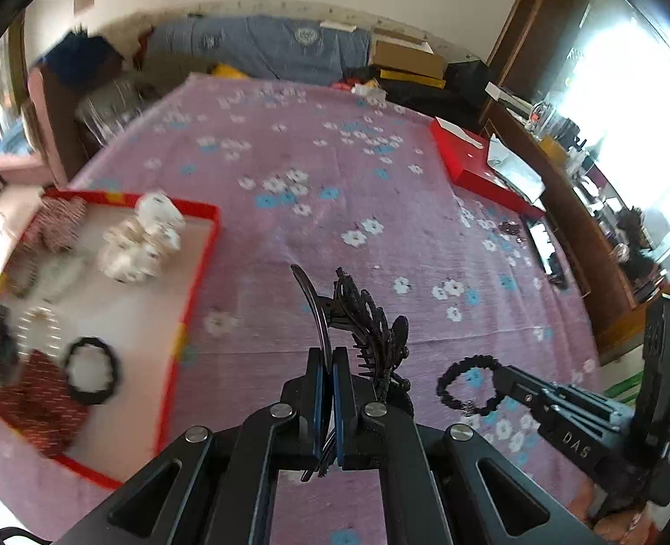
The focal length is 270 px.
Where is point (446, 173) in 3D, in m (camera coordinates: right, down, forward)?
(0.205, -0.183, 0.452)

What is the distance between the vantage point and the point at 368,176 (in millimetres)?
380

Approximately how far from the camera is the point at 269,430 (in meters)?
0.062

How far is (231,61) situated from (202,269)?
1580mm

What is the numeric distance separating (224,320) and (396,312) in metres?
0.163

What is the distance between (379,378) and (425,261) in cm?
22.0

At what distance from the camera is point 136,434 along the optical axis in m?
0.140

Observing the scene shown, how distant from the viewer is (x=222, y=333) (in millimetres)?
211

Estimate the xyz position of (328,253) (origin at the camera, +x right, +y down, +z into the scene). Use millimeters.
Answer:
(-7, -20, 284)

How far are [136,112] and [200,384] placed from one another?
1538 millimetres

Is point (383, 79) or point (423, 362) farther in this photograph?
point (383, 79)

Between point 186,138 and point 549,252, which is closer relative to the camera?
point 186,138

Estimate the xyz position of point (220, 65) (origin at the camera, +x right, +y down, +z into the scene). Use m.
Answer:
(-0.631, -1.175, 1.115)

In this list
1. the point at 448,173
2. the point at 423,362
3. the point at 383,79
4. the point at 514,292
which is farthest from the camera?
the point at 383,79

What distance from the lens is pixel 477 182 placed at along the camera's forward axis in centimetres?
42.6

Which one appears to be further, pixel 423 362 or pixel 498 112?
pixel 498 112

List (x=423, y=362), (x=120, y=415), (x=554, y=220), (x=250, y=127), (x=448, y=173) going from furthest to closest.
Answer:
(x=554, y=220)
(x=448, y=173)
(x=250, y=127)
(x=423, y=362)
(x=120, y=415)

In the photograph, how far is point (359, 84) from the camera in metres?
1.051

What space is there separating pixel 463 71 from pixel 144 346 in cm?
173.4

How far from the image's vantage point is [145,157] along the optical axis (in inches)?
12.05

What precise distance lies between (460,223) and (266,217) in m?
0.275

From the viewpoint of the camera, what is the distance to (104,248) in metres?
0.209

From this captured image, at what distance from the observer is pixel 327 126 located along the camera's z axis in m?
0.443
